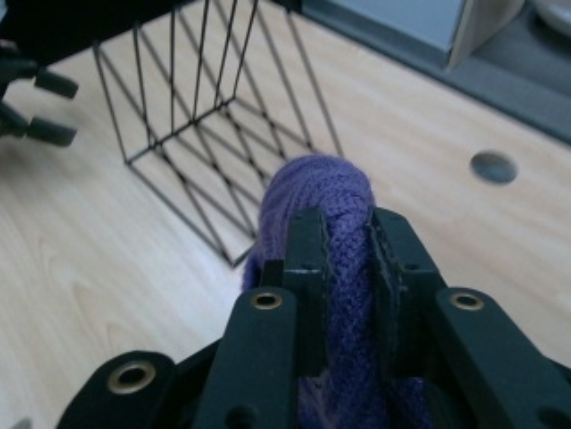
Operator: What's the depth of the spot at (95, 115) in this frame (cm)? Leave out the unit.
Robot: 50.2
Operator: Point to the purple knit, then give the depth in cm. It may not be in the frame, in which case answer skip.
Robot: (318, 192), 12.5 cm
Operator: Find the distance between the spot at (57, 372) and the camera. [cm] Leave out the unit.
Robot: 31.2
